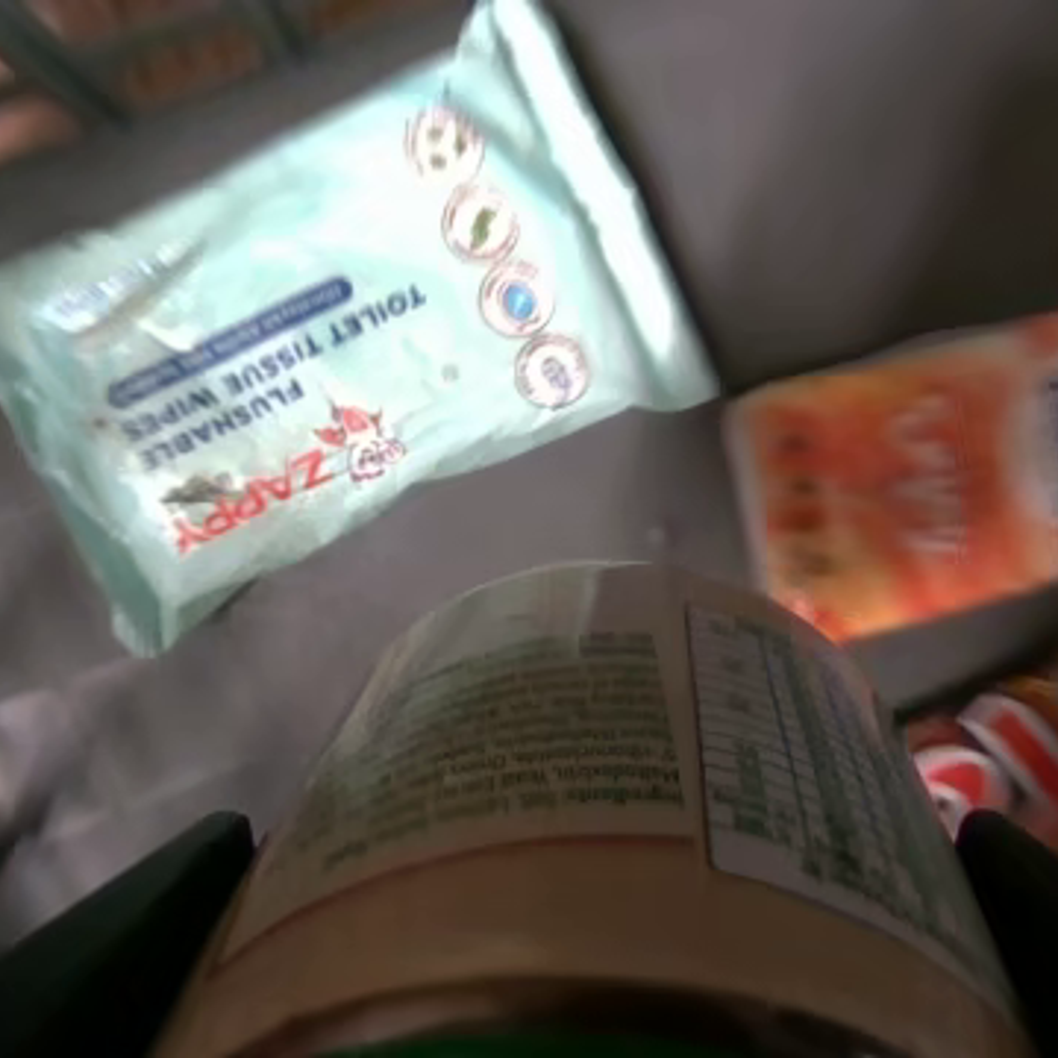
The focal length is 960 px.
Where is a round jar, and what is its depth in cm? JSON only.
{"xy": [609, 780], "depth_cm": 6.9}
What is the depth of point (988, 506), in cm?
18.8
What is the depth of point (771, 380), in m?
0.207
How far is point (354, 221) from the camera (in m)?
0.176
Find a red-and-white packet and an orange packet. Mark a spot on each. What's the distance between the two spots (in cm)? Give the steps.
Red-and-white packet: at (1021, 747), depth ≈ 20.8 cm
Orange packet: at (930, 468), depth ≈ 18.6 cm
Offset across the image ≈ 6.6 cm
Depth offset = 20.8 - 18.6 = 2.2 cm
Straight-line distance = √(offset across the image² + depth offset²) = √(6.6² + 2.2²) = 7.0 cm
